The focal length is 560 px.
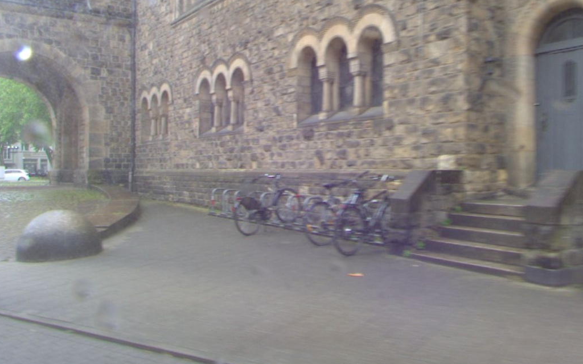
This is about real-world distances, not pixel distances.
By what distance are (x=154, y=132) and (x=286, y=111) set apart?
362 inches

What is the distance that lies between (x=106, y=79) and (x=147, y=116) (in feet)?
6.62

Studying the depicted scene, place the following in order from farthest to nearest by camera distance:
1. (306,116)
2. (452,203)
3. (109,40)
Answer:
1. (109,40)
2. (306,116)
3. (452,203)

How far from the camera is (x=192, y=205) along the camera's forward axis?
1709 cm

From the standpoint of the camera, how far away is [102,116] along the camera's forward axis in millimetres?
21273

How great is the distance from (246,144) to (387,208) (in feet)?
20.9

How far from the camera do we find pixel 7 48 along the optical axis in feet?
63.9

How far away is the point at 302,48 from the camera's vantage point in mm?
12311

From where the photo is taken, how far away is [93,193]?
1926cm

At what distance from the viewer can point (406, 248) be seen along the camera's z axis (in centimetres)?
797

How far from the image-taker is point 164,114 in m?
19.7

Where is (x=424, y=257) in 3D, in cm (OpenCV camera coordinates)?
(182, 100, 765)

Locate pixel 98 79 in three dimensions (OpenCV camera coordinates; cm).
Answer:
(-728, -373, 2113)

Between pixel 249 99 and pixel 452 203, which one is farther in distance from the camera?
pixel 249 99

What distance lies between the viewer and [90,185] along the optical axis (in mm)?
21027

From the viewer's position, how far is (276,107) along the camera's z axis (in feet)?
43.3

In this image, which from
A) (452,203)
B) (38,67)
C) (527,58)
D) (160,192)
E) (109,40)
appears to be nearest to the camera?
(452,203)

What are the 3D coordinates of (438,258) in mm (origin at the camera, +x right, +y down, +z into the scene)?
(1981, 983, 7508)

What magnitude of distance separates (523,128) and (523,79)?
76cm

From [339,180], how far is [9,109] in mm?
67806

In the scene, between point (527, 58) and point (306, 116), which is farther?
point (306, 116)

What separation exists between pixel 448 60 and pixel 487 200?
7.33 ft

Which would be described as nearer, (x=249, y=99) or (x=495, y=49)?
(x=495, y=49)
